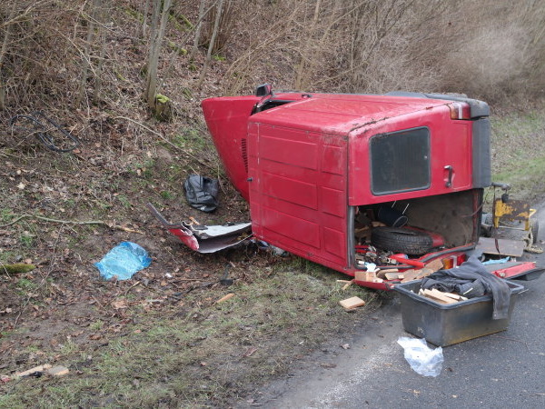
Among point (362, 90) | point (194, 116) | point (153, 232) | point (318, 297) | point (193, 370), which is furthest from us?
point (362, 90)

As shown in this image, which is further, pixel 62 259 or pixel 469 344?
pixel 62 259

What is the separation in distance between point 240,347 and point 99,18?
20.4 ft

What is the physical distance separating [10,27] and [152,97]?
114 inches

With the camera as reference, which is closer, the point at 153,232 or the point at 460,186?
the point at 460,186

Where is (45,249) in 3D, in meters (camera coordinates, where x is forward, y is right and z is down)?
(6.84, -2.66, 0.53)

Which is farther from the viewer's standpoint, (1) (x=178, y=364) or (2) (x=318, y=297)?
(2) (x=318, y=297)

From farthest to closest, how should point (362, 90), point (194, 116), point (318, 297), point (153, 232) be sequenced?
point (362, 90), point (194, 116), point (153, 232), point (318, 297)

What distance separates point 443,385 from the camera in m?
4.70

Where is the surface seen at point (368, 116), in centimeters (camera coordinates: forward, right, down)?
(627, 103, -95)

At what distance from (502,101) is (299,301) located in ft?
64.0

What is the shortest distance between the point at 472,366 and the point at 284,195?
291 cm

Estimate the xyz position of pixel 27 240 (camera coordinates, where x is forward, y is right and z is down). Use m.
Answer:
(6.79, -2.86, 0.42)

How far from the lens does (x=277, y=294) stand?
6332mm

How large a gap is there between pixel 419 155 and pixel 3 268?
15.3 ft

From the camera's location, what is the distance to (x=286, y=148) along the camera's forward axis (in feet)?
22.3

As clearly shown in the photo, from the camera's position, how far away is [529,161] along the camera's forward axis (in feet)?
50.7

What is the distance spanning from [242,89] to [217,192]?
439 centimetres

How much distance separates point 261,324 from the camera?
18.4 feet

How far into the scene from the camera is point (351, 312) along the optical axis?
234 inches

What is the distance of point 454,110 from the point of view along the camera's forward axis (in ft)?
20.9

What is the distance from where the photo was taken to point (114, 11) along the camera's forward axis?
1224 cm

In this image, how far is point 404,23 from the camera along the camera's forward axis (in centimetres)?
1592
